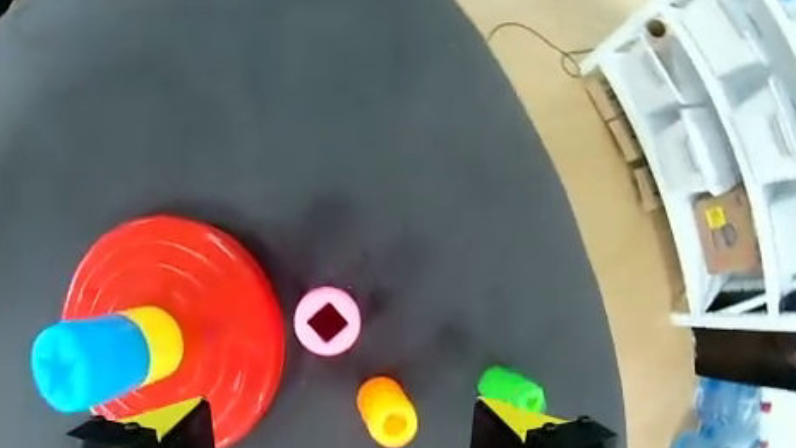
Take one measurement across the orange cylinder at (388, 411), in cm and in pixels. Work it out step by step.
Real span ≈ 2.7 cm
Endpoints: (366, 423), (409, 401)
Span in the image = √((409 − 366)² + (423 − 401)²) = 48 px
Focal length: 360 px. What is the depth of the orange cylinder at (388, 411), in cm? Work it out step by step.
Depth = focal length × real span ÷ span in the image = 360 × 2.7 ÷ 48 = 20.3 cm
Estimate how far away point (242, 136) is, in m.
0.242
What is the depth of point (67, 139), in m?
0.228
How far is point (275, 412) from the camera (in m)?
0.236
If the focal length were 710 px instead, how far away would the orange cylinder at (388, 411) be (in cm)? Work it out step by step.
Depth = focal length × real span ÷ span in the image = 710 × 2.7 ÷ 48 = 39.9 cm
